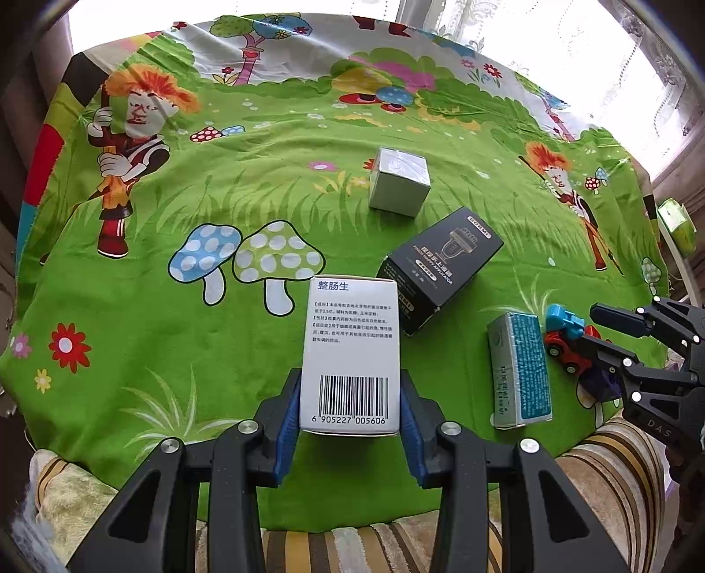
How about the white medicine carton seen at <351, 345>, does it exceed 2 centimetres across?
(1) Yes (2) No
(1) Yes
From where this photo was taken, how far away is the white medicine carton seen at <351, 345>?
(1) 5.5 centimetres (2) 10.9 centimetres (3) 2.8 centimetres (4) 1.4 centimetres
(2) 10.9 centimetres
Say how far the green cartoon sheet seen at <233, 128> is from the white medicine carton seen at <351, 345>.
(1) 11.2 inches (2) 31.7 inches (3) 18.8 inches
(1) 11.2 inches
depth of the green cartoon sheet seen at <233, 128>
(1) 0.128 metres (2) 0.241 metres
(2) 0.241 metres
